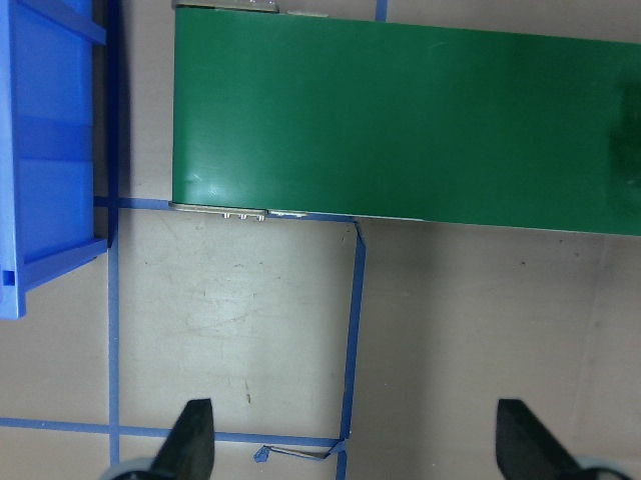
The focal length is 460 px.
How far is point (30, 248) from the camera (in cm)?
34.4
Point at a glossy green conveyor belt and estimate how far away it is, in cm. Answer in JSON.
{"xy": [305, 114], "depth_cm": 36.9}
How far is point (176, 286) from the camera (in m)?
0.46
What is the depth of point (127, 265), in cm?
45.7
